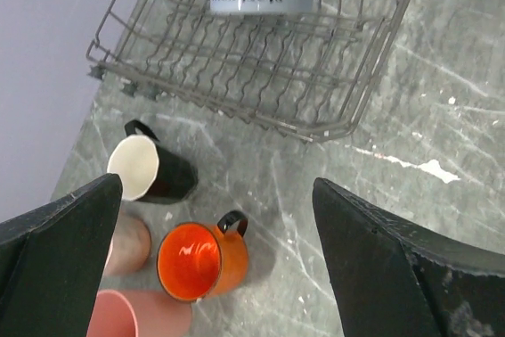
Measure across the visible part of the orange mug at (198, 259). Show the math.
True span: about 11.4 cm
Opposite edges: (157, 270), (246, 247)
Apparent span = sqrt((246 - 157)^2 + (270 - 247)^2) = 92 px
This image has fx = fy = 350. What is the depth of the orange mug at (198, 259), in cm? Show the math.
Distance = focal length * true span / apparent span = 350 * 11.4 / 92 = 43.4 cm
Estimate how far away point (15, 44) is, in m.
0.53
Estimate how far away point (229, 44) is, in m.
0.56
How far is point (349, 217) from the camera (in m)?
0.12
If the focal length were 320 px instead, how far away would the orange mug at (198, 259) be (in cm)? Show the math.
Distance = focal length * true span / apparent span = 320 * 11.4 / 92 = 39.7 cm
